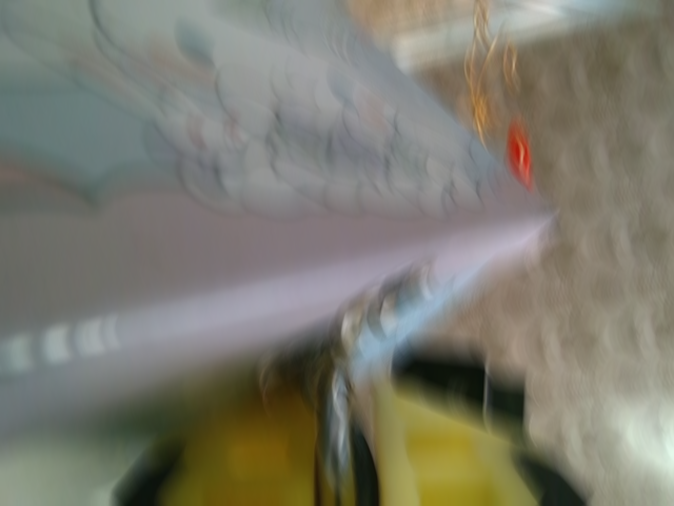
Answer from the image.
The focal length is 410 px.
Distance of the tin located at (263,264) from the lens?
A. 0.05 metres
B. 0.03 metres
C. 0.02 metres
A
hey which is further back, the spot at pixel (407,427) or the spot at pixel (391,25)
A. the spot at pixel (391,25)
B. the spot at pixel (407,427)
A
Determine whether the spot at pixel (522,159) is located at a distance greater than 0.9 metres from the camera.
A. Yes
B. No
B
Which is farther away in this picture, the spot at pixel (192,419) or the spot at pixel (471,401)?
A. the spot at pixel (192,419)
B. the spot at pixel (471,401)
B
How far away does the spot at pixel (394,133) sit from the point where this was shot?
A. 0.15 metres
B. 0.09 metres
B
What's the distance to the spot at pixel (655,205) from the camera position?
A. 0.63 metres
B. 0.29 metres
A
